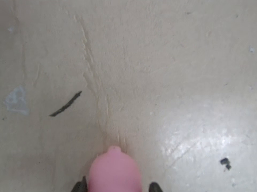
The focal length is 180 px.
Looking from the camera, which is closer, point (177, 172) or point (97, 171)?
point (97, 171)

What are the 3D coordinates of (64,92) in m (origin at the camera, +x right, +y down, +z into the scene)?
(-0.040, -0.002, 0.110)

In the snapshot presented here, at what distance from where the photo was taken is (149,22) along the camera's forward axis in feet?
0.351

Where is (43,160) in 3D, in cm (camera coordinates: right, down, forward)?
(-5.6, 4.0, 11.5)

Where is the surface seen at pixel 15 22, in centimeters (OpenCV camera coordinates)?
(-6.9, -4.2, 10.5)

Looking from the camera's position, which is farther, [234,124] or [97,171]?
[234,124]

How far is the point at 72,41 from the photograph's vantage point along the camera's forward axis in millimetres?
107

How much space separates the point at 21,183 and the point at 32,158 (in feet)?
0.059

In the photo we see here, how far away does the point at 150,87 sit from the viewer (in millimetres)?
111

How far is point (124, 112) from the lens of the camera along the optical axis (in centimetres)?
11.3

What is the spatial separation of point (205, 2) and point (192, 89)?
48 mm

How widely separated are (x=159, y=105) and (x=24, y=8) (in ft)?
0.325

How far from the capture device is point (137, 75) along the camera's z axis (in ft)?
0.362

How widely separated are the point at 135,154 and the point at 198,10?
0.091 metres

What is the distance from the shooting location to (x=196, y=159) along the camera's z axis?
0.386ft

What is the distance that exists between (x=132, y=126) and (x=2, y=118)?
3.26 inches

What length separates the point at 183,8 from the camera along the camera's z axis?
0.107 m

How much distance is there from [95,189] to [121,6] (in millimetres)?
97

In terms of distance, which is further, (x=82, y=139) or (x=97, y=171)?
(x=82, y=139)

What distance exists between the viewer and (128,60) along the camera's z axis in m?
0.109

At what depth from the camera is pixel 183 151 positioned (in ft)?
0.383
